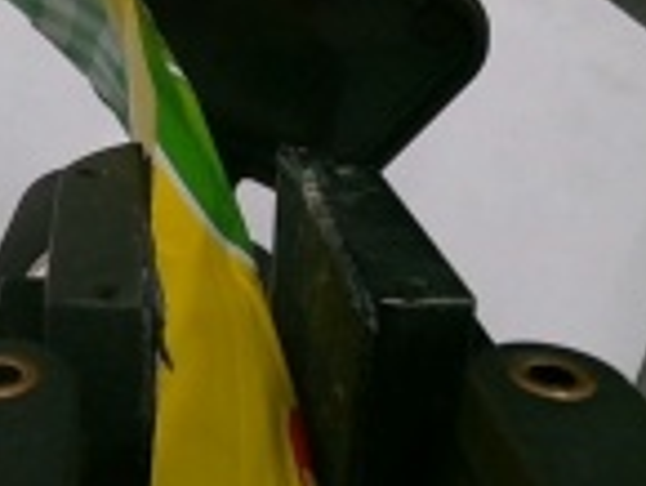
What's the 3D distance the spot at (64, 407) to the spot at (323, 345)?
0.030 metres
Judging from the image, how far is the spot at (385, 457) from the spot at (398, 309)?
0.013 metres
At what distance from the camera does the spot at (64, 407) appear?
0.068 metres
Depth estimate for the spot at (398, 309), please.
0.082 metres
Camera-to-spot at (24, 439) range?
0.065 metres
0.14 metres — is the spot at (331, 251) closer than that to the camera?
yes
What is the distance between the spot at (331, 251) and the spot at (2, 434), measured point to point?
0.038 metres
Determine whether the spot at (385, 457) is positioned farther from the camera than the spot at (2, 434).
yes
